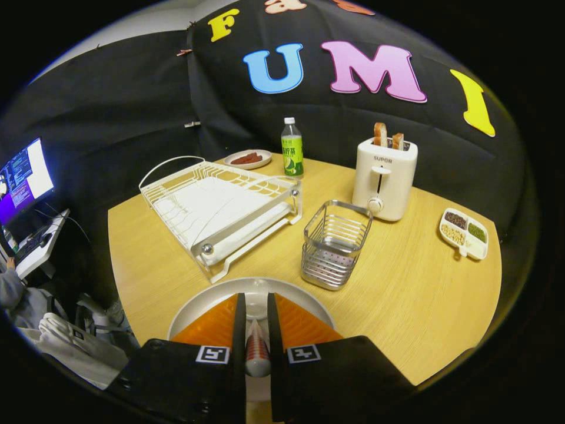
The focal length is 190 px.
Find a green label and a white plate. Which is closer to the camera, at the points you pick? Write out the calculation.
Green label: pixel (291, 142), depth ≈ 49.0 cm
White plate: pixel (262, 153), depth ≈ 79.3 cm
Comparison: 49.0 < 79.3
Answer: green label
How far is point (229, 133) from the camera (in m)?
1.009
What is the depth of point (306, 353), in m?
0.061
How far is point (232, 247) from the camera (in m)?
0.332
